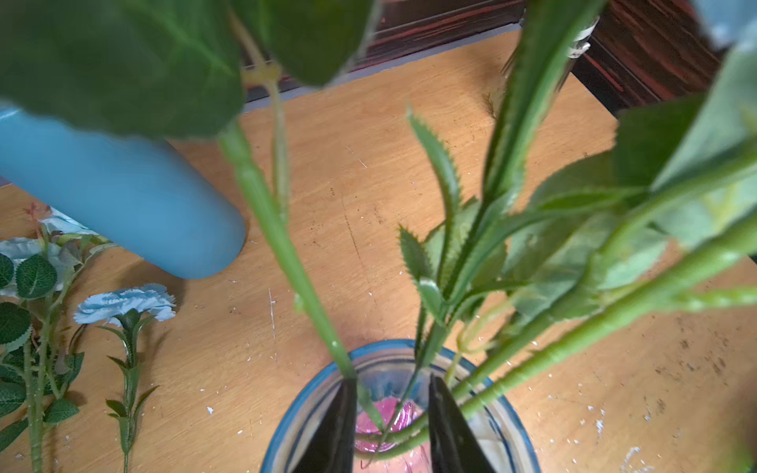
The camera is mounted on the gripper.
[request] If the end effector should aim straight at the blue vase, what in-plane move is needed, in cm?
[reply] Left: 18.6 centimetres; up: 3.5 centimetres.
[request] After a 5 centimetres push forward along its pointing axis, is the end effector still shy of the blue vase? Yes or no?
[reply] Yes.
